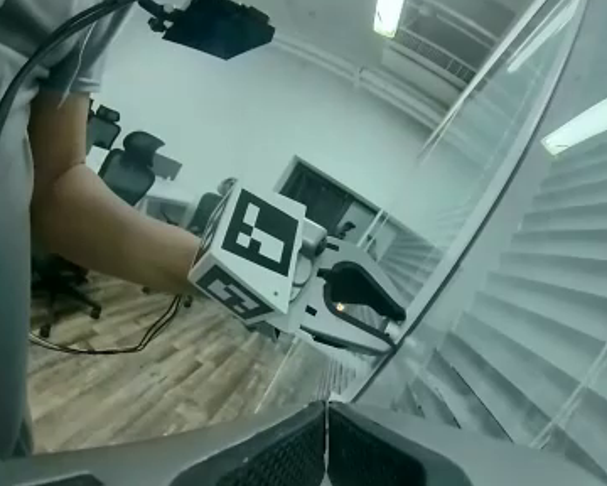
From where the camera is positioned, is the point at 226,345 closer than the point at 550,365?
No

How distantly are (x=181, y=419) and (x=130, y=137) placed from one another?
178.1 cm

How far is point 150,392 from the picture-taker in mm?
1206

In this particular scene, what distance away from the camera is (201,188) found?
10.793ft

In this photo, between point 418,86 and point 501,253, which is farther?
point 418,86

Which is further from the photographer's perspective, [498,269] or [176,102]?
[176,102]

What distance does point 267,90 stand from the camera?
3069mm

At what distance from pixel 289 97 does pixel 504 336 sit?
3474 millimetres

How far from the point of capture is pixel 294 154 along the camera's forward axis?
310.6 centimetres

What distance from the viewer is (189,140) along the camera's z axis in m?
3.257

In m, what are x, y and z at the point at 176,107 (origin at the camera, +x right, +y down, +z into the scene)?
(-1.765, -1.898, 3.238)

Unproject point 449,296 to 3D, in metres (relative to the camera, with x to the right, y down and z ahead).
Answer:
(0.146, 0.051, 0.225)

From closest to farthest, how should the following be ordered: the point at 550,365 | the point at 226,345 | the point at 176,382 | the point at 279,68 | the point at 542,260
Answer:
the point at 550,365
the point at 542,260
the point at 176,382
the point at 226,345
the point at 279,68

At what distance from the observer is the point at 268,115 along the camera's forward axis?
10.184ft

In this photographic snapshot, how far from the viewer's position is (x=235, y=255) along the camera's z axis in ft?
0.498

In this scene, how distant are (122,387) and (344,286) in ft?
5.053

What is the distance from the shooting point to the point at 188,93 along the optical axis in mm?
3205

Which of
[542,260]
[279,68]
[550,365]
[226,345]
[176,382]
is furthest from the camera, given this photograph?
[279,68]

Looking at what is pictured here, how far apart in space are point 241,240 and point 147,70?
183.72 inches

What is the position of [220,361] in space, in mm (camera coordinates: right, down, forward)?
(-649, 880, 1760)

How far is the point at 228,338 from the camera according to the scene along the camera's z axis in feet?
6.983

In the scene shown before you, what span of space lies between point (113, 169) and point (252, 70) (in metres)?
2.439

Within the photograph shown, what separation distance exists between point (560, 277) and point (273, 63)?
12.345 ft
